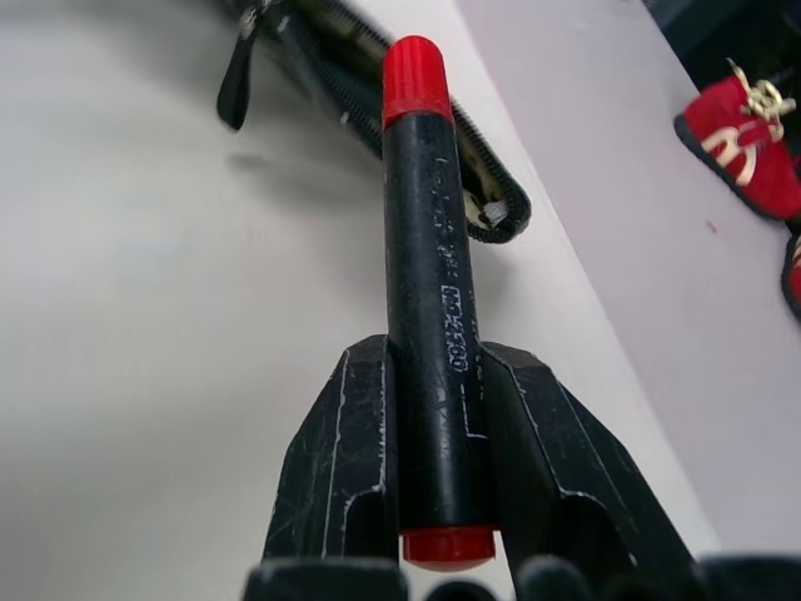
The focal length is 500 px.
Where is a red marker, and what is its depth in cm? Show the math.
Position in the image: (426, 276)
Edge pixels: (387, 307), (473, 299)
Apparent size = √((473 - 387)² + (307 - 299)²) = 86 px
Actual size ≈ 1.7 cm
Distance from the camera = focal length × actual size / apparent size = 500 × 1.7 / 86 = 9.9 cm
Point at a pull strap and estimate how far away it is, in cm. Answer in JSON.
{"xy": [233, 87], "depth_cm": 21.1}
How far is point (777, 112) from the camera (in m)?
0.479
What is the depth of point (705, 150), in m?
0.544
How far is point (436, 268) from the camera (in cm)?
9.5
